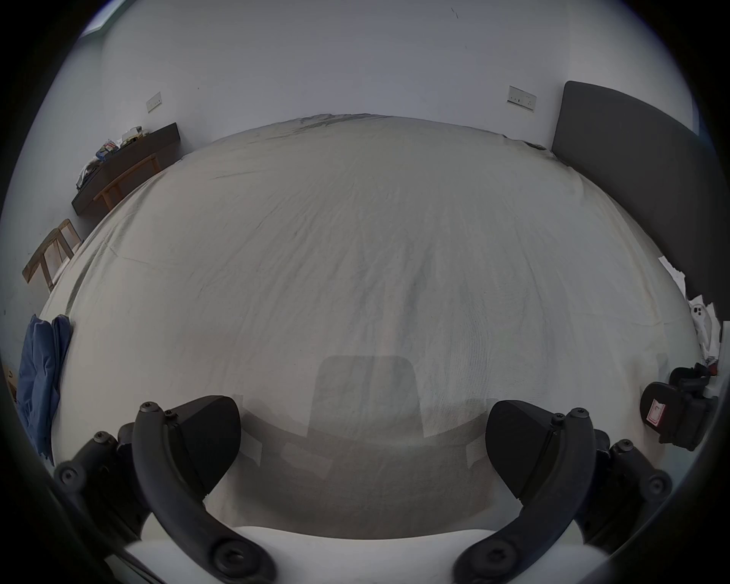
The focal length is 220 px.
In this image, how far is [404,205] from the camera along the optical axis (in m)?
0.191

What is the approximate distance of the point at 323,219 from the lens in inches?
6.91

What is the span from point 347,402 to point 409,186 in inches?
8.75

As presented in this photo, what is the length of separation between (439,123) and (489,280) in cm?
96.4

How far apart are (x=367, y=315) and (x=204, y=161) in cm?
71.3

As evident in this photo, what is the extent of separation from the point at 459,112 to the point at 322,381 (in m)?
1.243

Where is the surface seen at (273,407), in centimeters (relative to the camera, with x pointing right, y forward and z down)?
(-4.1, 8.4, 5.2)

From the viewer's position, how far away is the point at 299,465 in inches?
2.55

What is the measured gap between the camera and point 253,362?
98 mm

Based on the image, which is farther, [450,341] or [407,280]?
[407,280]

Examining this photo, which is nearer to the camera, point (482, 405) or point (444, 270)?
point (482, 405)

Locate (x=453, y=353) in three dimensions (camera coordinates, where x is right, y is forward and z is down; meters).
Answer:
(0.044, 0.100, 0.030)

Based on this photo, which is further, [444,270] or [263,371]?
[444,270]

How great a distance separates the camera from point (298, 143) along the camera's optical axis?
1.338 ft

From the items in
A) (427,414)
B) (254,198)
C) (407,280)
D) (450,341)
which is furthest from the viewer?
(254,198)

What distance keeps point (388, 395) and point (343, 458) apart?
3.4 centimetres

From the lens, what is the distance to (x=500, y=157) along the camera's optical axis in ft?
1.250

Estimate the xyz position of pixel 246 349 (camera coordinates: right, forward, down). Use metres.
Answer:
(-0.063, 0.102, 0.030)

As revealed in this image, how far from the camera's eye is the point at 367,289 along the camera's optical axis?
4.98 inches

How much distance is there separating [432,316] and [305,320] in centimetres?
6.9

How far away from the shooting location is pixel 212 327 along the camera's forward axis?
0.110 meters

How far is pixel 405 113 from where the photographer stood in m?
0.804

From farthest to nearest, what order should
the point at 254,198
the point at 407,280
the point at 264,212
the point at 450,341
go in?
1. the point at 254,198
2. the point at 264,212
3. the point at 407,280
4. the point at 450,341
